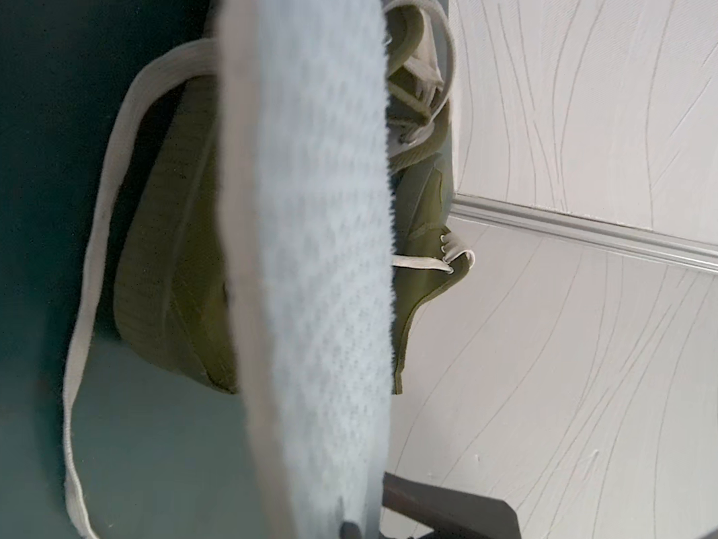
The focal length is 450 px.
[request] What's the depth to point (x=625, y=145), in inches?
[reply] 25.9 in
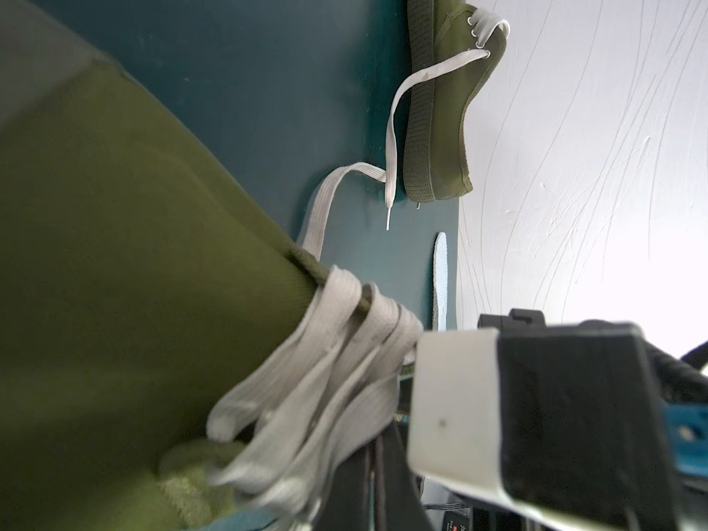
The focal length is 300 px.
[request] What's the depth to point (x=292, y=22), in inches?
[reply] 6.2 in
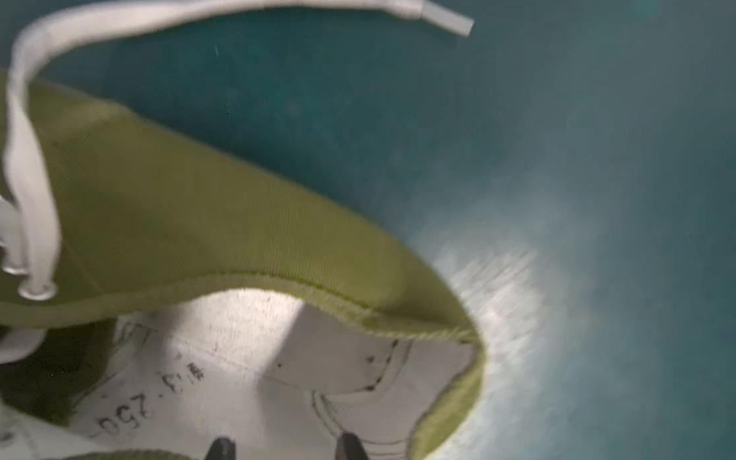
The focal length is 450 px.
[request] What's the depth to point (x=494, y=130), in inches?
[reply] 7.5 in
